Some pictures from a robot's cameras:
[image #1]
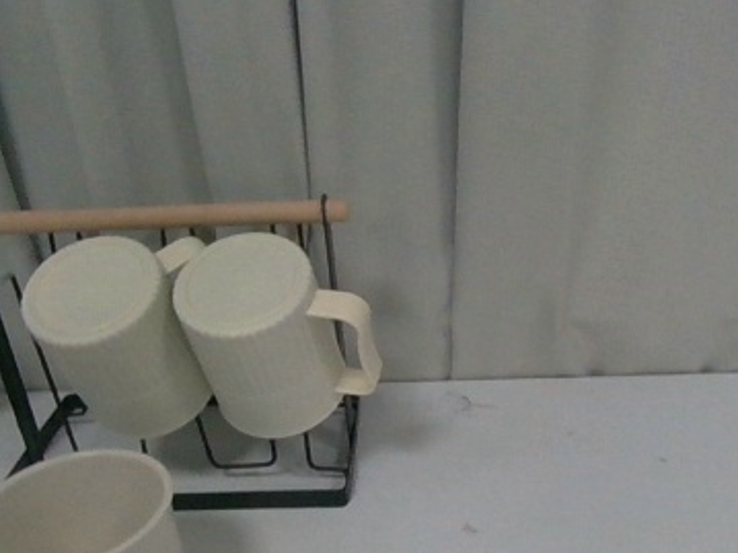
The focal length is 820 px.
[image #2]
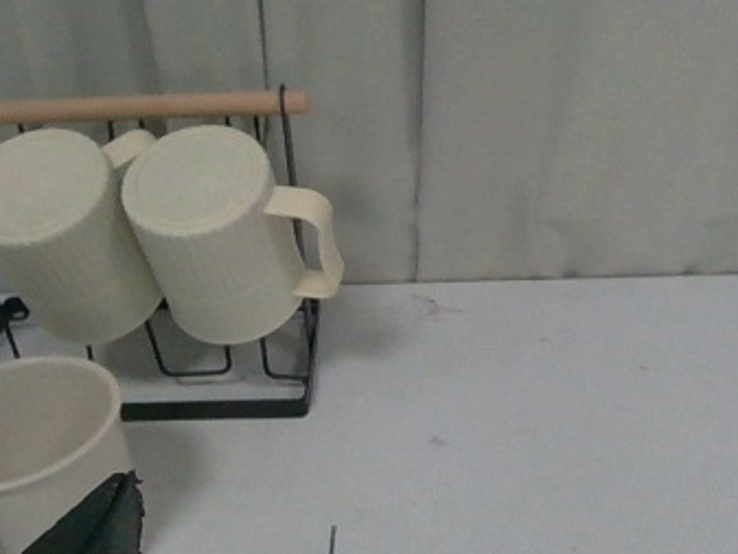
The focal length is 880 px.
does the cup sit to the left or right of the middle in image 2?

left

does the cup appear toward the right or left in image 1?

left

